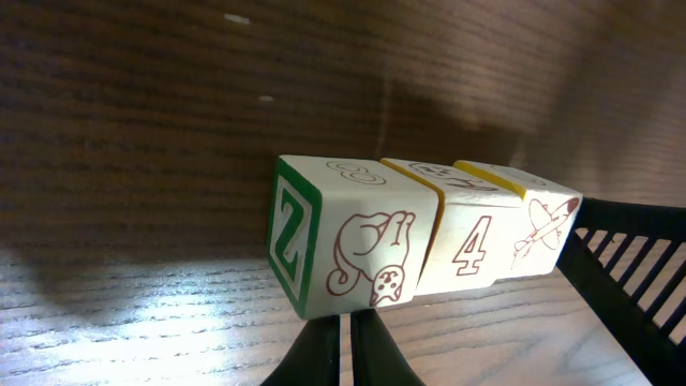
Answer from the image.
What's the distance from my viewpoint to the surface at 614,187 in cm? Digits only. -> 17.9
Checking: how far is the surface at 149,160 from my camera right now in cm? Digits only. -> 7.7
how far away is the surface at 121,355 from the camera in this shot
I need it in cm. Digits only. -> 9.0
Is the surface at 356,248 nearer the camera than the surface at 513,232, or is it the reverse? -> surface at 356,248
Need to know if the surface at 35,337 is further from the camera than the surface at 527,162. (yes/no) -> no
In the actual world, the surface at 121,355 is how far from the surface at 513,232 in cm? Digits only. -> 11.0
